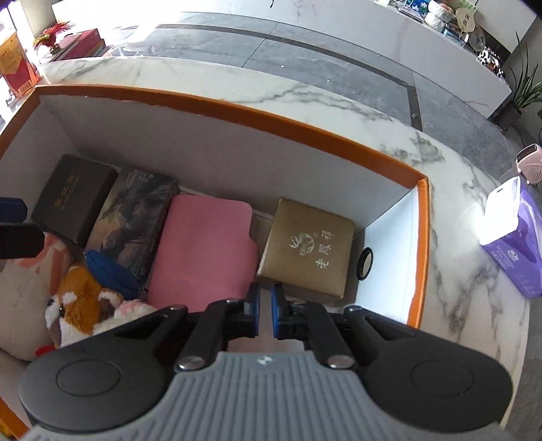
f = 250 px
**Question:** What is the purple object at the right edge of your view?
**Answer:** A purple box or package

**Question:** distance camera the gold box located at column 307, row 249
[m]
**Answer:** 0.165 metres

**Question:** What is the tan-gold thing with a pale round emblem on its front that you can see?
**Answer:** A small box

**Question:** What's the depth to the spot at pixel column 77, row 168? [m]
**Answer:** 0.179 metres

**Question:** Could you estimate how far the orange bin located at column 417, row 251 is from the camera? [m]
**Answer:** 0.099 metres

**Question:** Next: the spot at pixel column 428, row 79 or the spot at pixel column 249, row 221, which is closer to the camera?
**Answer:** the spot at pixel column 249, row 221

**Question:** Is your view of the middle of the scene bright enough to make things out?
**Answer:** Yes, it's well lit

